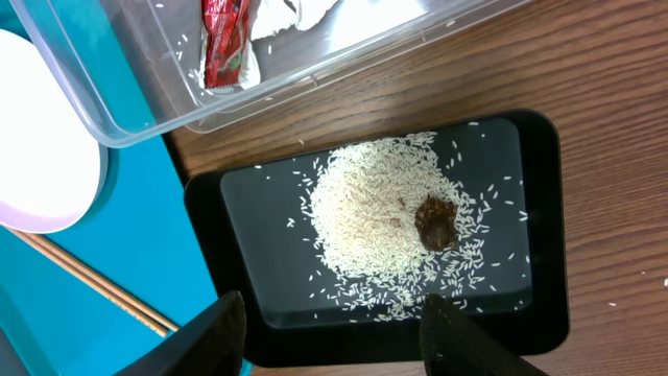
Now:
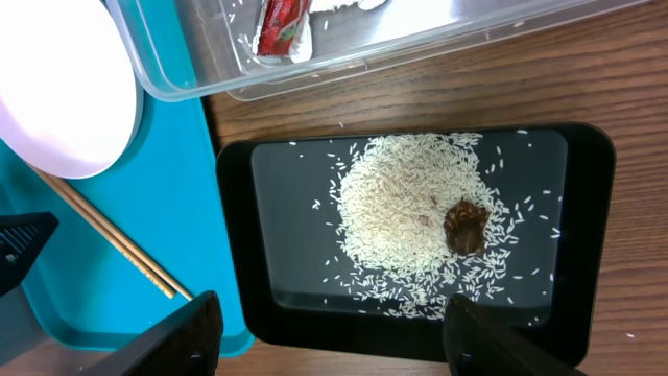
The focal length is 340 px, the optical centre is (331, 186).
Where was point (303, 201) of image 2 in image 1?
[277, 221]
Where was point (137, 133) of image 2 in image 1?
[105, 180]
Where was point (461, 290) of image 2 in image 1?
[444, 286]
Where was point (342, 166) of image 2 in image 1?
[309, 182]
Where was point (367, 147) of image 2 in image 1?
[330, 160]
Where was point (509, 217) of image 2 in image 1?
[477, 207]
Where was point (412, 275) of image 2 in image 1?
[395, 277]
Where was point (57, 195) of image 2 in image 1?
[36, 252]
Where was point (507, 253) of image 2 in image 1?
[481, 242]
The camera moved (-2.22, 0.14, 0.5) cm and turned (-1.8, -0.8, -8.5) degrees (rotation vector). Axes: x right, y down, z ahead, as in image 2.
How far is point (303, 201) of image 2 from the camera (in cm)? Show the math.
Match in image 1: (277, 221)
Lens distortion: small
Corrected for the turn = (277, 221) rotated by (1.8, 0.8, 8.5) degrees = (278, 202)
Shift in x = 278 - 303 = -25 px
Pixels from centre = 278 - 331 = -53 px
Depth = (focal length · move right - pixels from centre · move ahead) / shift = (340 · (-2.22) - (-53) · 0.5) / (-25) = (-754.8 - (-26.5)) / (-25) = -728.3 / (-25) = 29.1 cm
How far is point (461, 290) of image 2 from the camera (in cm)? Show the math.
Match in image 1: (444, 286)
Lens distortion: small
Corrected for the turn = (444, 286) rotated by (1.8, 0.8, 8.5) degrees = (433, 291)
Shift in x = 433 - 461 = -28 px
Pixels from centre = 433 - 331 = 102 px
Depth = (focal length · move right - pixels from centre · move ahead) / shift = (340 · (-2.22) - 102 · 0.5) / (-28) = (-754.8 - 51) / (-28) = -805.8 / (-28) = 28.8 cm
